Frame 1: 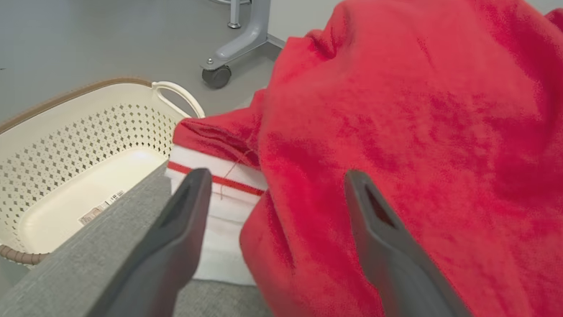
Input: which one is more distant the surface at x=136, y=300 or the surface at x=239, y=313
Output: surface at x=239, y=313
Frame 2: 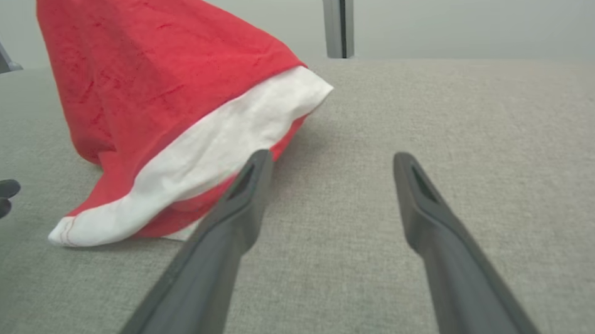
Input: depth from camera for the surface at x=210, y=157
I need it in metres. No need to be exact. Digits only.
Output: 0.17
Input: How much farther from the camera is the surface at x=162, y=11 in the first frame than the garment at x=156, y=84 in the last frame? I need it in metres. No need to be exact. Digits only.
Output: 0.84
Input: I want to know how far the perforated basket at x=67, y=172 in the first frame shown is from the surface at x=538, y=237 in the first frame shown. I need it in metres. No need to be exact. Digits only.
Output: 0.63
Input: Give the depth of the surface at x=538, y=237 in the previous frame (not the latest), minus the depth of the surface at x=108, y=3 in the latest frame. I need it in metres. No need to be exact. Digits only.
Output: -0.07
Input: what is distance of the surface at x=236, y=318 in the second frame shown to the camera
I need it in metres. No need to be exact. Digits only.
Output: 0.16
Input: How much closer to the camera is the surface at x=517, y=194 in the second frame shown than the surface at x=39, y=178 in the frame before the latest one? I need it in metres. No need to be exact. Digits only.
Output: 0.35
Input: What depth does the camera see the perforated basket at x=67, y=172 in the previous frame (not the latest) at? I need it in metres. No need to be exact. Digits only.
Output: 0.57
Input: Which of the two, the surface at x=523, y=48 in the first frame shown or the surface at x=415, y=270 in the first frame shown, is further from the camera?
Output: surface at x=523, y=48 in the first frame shown
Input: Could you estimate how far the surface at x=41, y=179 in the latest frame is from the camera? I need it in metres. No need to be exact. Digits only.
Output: 0.27
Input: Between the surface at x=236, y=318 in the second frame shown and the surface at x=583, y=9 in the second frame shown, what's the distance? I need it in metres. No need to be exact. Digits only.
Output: 0.76
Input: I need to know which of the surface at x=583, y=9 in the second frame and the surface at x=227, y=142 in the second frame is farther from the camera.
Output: surface at x=583, y=9 in the second frame
